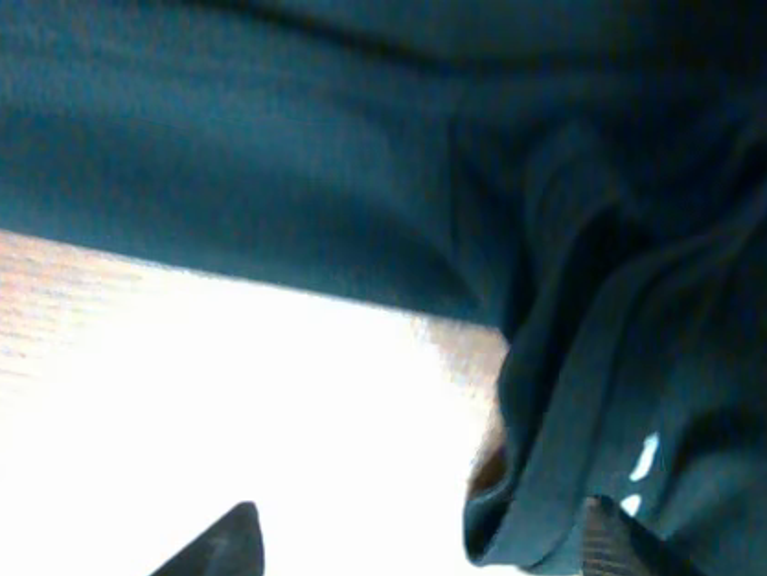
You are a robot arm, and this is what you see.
The cloth at (x=672, y=184), relative to the gripper: left side or right side?
A. right
B. left
Answer: A.
What is the forward (approach-axis) distance from the jaw tips to the cloth at (x=672, y=184)?
A. 9.7 cm
B. 14.5 cm
Answer: A.
To have my jaws aim straight at the cloth at (x=672, y=184), which way in my camera view: up or down?
A. up
B. down
Answer: A.
